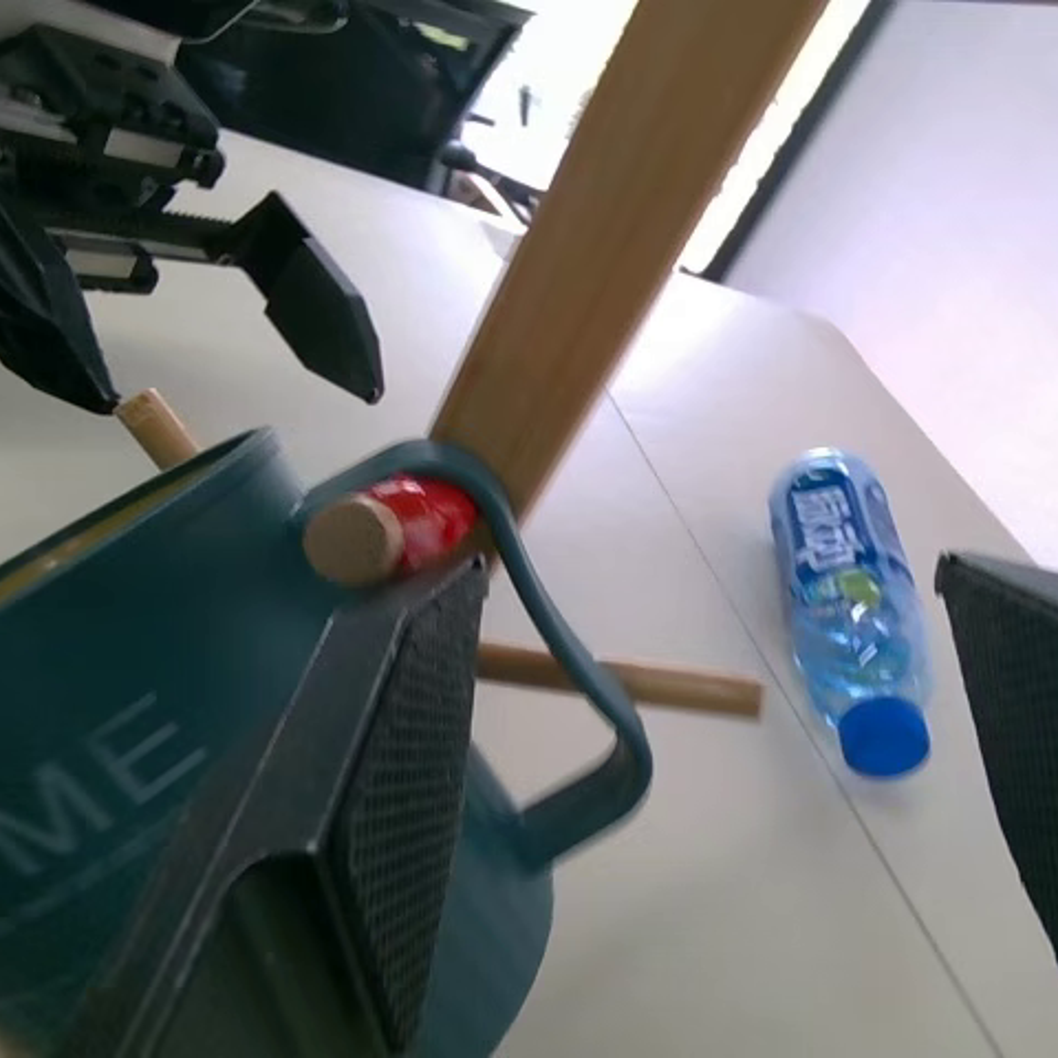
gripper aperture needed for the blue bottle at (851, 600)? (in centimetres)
6.4cm
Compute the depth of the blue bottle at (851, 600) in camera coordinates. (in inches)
16.4in
